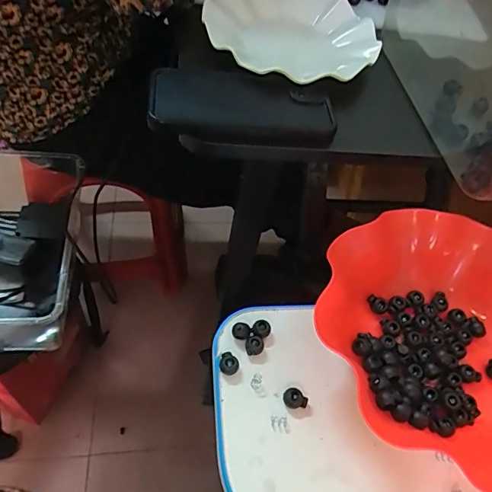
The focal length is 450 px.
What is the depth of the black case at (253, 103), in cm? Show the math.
Opposite edges: (149, 101), (334, 117)
Physical size ~ 16.4 cm
Size in the image = sqrt((334 - 149)**2 + (117 - 101)**2) = 186 px
Depth = focal length * physical size / size in the image = 450 * 16.4 / 186 = 39.7 cm
